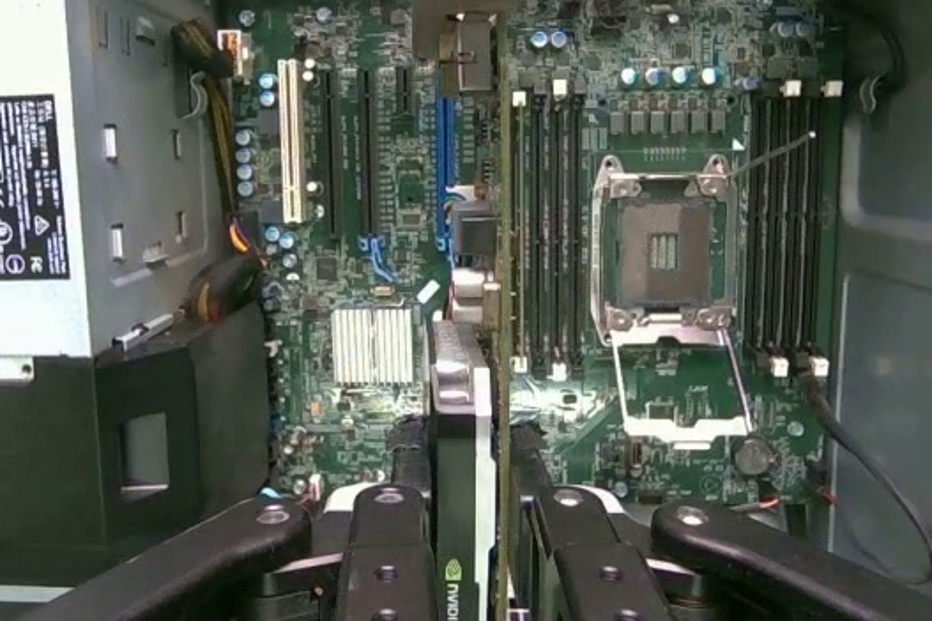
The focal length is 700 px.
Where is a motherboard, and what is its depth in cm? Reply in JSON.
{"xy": [671, 165], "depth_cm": 36.7}
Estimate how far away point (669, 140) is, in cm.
36.6
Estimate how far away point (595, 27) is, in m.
0.361
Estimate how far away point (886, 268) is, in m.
0.327
